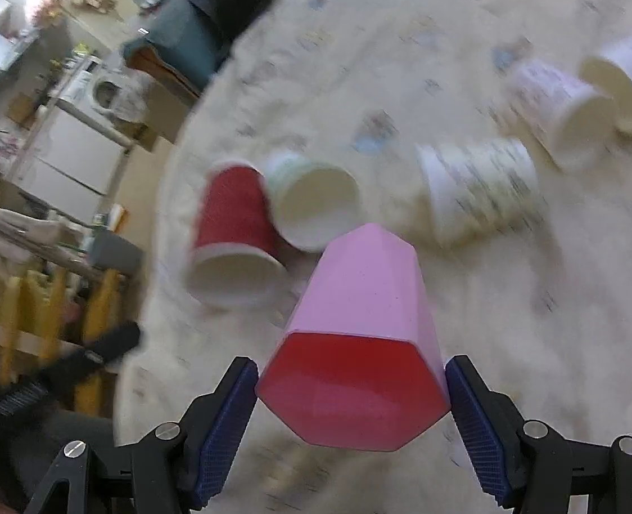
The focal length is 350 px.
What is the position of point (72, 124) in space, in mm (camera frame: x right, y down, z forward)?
(-1866, -1008, 2007)

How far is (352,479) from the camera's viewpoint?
19.4 cm

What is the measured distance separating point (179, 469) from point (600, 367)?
21.2cm

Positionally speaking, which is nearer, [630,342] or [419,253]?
[630,342]

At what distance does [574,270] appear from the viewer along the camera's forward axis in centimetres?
17.5

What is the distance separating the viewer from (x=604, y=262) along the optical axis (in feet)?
0.541

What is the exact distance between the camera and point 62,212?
193.0cm

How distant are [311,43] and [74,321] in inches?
76.97

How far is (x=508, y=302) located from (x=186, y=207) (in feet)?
1.148

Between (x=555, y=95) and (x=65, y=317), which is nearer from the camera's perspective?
(x=555, y=95)

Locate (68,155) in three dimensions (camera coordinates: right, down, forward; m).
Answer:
(-1.834, -0.757, 1.984)

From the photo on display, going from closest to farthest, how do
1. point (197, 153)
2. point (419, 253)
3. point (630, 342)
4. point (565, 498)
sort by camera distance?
point (565, 498)
point (630, 342)
point (419, 253)
point (197, 153)

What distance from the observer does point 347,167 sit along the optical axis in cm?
31.2

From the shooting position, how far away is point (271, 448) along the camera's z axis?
22.0 cm

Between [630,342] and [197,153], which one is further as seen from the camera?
[197,153]

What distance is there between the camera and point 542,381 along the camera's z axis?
161 millimetres

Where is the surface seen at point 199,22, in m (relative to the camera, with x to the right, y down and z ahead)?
(-0.236, -0.451, 0.530)

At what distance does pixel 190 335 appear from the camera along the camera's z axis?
1.055ft

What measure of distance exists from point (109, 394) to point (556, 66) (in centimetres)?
162.7

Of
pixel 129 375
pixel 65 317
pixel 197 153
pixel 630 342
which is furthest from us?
pixel 65 317

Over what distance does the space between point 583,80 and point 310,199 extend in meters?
0.240

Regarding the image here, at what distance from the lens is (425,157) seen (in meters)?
0.199

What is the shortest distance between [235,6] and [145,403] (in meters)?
0.766
